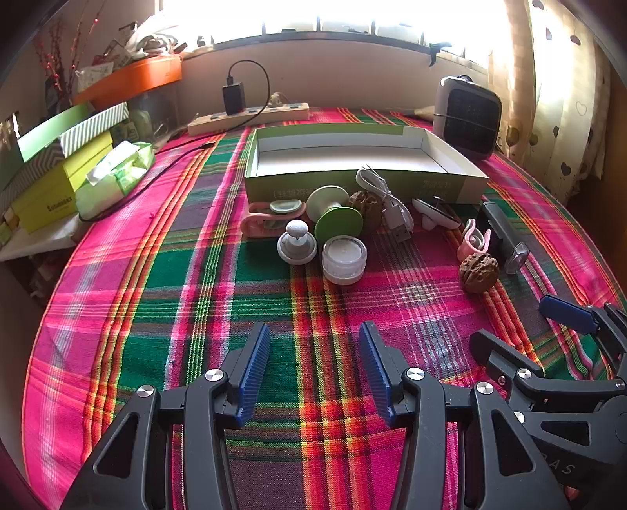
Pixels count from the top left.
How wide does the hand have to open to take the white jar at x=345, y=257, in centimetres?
2.6cm
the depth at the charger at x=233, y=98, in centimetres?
37.6cm
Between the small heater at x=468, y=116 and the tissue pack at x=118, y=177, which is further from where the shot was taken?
The small heater
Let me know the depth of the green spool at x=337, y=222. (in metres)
0.152m
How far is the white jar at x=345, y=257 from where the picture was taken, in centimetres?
14.1cm
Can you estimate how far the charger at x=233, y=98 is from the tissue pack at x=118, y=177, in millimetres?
289mm
